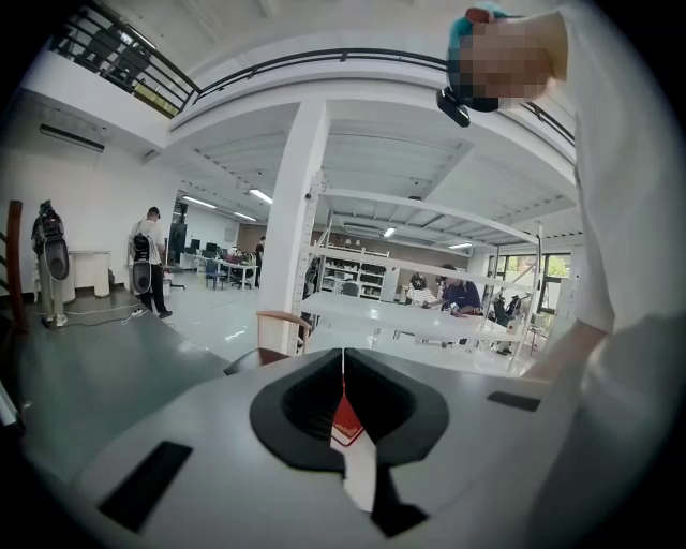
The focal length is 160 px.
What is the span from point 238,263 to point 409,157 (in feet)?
17.251

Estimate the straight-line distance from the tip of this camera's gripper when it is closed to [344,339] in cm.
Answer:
164.4

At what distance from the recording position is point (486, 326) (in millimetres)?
1155

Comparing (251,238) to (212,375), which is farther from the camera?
(251,238)

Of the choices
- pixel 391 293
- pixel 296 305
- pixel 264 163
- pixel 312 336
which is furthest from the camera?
pixel 391 293

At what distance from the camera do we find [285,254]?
1029 mm

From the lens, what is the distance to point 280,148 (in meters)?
2.007

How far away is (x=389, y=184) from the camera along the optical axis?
106.96 inches

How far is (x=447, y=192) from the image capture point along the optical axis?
2475mm

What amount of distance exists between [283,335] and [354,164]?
2.529 metres

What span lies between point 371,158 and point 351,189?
117.1 centimetres

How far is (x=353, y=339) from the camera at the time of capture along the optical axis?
1.657 metres

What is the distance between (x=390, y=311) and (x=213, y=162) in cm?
390.1

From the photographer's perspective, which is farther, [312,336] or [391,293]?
[391,293]

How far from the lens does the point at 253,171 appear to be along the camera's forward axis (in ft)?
8.888

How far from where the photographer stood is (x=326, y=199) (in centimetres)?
122.4

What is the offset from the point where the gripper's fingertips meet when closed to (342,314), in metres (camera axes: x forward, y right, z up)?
(1.034, -0.001, -0.249)

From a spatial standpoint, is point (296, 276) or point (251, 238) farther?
point (251, 238)

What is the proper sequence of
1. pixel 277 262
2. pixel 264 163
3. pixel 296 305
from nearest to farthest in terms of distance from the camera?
1. pixel 277 262
2. pixel 296 305
3. pixel 264 163

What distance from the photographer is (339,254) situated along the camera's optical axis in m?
1.094

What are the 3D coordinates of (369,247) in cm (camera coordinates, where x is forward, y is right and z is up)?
(472.2, 82.2, 75.9)

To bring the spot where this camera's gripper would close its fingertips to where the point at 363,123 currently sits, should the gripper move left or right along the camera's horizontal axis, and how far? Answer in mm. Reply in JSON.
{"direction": "right", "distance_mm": 240}

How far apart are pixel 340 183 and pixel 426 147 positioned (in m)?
1.789

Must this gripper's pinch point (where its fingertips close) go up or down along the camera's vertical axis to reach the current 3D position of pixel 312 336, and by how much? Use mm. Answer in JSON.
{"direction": "down", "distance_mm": 587}

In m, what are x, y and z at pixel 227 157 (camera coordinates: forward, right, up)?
(2.163, -2.018, 2.059)

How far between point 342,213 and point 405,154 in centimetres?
129.5

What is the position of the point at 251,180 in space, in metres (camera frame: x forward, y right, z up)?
(3.157, -2.070, 2.120)
